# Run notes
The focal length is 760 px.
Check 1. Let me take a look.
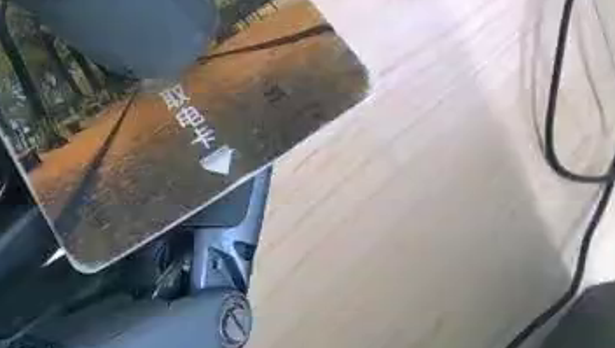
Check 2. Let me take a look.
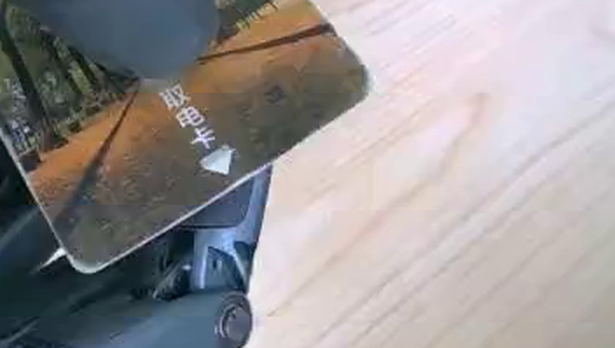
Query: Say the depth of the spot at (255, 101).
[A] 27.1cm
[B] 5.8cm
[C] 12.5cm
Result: C
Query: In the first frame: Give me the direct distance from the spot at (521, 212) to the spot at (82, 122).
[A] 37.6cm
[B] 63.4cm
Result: A
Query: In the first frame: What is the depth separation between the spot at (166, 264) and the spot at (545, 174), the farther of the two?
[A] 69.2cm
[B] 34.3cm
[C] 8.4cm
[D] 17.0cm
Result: B
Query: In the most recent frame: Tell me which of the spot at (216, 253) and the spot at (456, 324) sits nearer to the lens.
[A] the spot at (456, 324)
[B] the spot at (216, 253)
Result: B
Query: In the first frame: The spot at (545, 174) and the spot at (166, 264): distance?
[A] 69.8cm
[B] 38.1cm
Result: B
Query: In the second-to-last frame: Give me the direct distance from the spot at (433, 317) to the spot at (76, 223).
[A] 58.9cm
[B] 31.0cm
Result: B
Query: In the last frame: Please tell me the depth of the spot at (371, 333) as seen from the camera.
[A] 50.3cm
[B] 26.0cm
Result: B
